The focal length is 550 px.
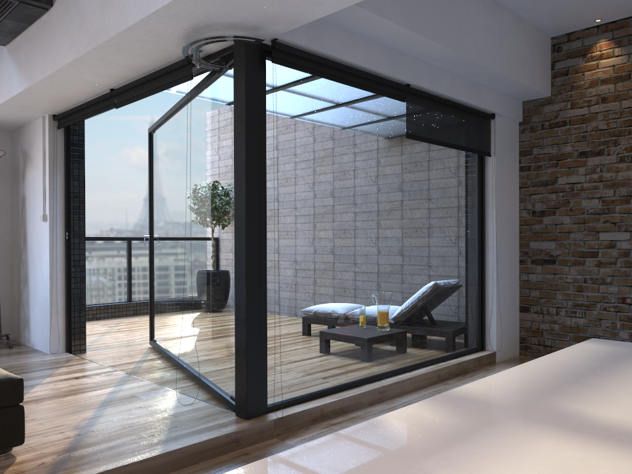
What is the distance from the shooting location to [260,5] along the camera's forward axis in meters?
2.53

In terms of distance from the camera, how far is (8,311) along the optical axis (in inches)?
211

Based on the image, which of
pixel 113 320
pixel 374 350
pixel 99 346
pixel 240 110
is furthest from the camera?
pixel 113 320

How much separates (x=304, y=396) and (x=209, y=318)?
82 centimetres

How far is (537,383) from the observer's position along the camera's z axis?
0.95 meters

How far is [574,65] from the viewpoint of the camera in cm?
469

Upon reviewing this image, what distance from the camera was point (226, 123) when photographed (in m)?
3.25

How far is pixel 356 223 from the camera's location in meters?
3.63

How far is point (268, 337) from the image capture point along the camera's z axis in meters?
3.09

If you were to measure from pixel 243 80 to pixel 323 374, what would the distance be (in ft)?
5.93

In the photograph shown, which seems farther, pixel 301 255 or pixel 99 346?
pixel 99 346

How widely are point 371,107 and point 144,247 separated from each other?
4815mm

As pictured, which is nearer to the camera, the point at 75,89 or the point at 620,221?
the point at 75,89

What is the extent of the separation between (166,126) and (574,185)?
351 cm

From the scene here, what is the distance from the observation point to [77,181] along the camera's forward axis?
15.9 ft

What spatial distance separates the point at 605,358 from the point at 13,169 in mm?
5569

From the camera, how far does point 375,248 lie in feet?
12.4

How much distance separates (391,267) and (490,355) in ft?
4.73

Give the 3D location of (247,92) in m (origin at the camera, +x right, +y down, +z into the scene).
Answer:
(-0.37, -0.82, 2.93)

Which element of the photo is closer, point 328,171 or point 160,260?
point 328,171

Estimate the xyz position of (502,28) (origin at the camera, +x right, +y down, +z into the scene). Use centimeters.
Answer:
(142, -166, 417)

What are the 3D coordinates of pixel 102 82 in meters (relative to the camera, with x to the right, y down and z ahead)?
(-1.46, -1.11, 3.74)

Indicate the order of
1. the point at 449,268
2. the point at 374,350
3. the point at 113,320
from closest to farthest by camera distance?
the point at 374,350 < the point at 449,268 < the point at 113,320
